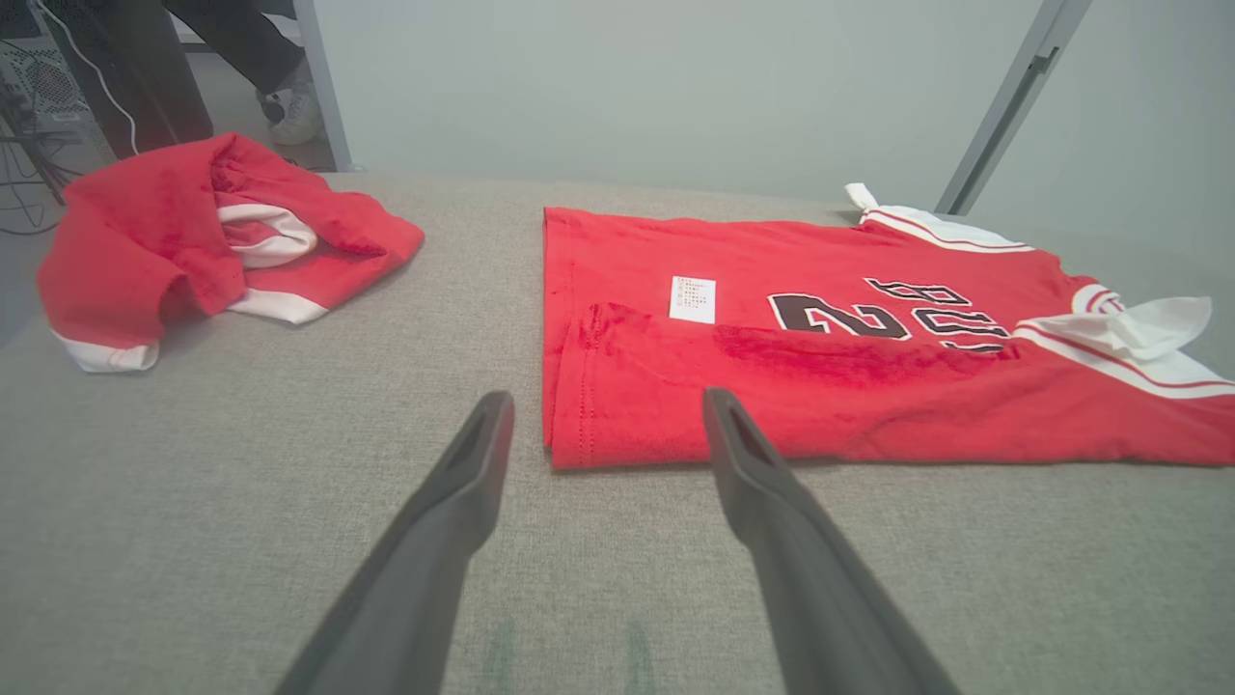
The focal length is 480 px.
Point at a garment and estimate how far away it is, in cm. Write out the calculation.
Position in the image: (204, 230)
Endpoints: (195, 143), (245, 311)
Apparent span = sqrt((245 - 195)^2 + (311 - 143)^2) = 175 px
Physical span ≈ 9.9 cm
Depth = focal length * physical span / apparent span = 480 * 9.9 / 175 = 27.2 cm
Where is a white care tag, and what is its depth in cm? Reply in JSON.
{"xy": [692, 295], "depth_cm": 29.3}
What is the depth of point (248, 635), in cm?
16.2
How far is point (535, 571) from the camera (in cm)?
18.3
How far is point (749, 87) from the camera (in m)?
0.67
